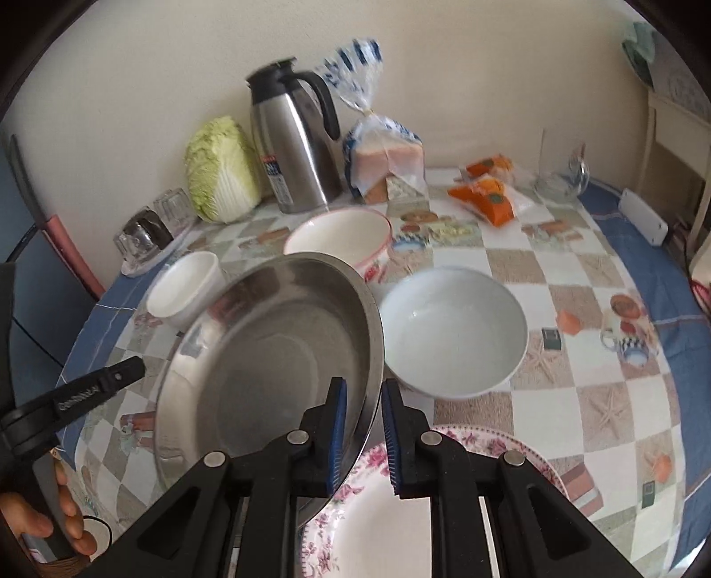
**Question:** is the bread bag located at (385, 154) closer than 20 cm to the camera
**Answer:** no

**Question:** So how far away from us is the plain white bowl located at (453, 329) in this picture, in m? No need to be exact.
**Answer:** Around 0.22 m.

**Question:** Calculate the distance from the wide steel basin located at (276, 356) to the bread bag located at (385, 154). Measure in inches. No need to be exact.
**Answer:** Estimated: 12 in.

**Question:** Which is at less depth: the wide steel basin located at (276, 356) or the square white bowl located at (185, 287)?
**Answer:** The wide steel basin is closest.

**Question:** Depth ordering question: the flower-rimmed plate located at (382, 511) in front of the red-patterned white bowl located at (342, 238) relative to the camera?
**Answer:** yes

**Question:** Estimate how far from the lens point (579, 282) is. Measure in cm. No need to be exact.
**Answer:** About 25 cm from the camera.

